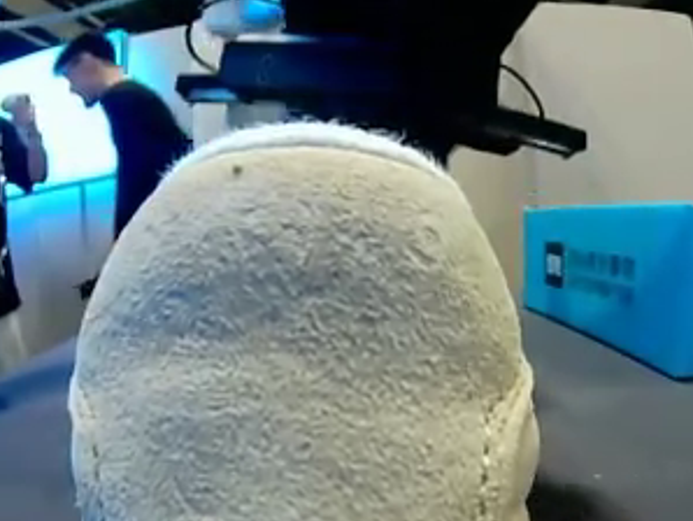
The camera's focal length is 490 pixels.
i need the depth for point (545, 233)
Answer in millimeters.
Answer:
Estimated at 603 millimeters.
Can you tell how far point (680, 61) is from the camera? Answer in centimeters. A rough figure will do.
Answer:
161 centimeters or so.
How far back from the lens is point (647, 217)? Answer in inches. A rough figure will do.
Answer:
Approximately 15 inches.
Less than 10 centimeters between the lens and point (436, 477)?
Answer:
yes
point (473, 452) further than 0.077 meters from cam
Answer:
no
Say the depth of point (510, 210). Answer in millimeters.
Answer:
1809 millimeters or so.
